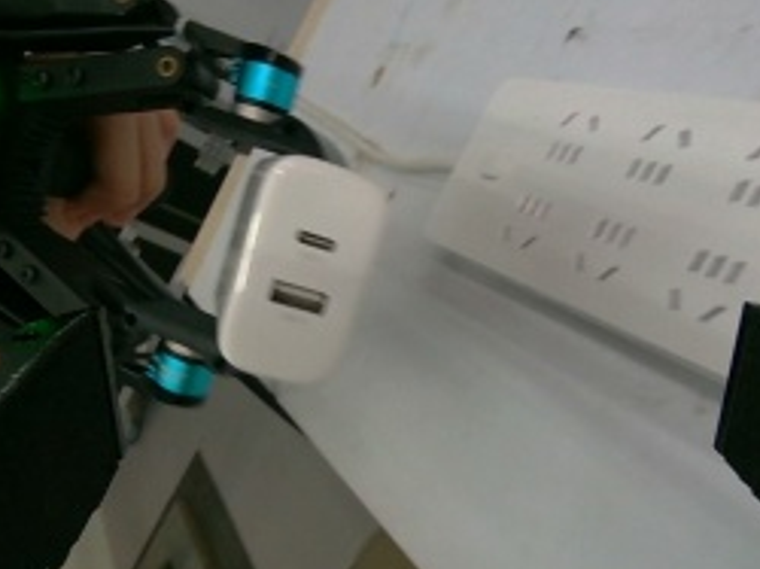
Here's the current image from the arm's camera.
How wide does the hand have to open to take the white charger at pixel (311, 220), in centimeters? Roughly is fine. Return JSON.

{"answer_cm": 3}

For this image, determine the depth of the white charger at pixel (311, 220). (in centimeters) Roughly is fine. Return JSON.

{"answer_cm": 14}

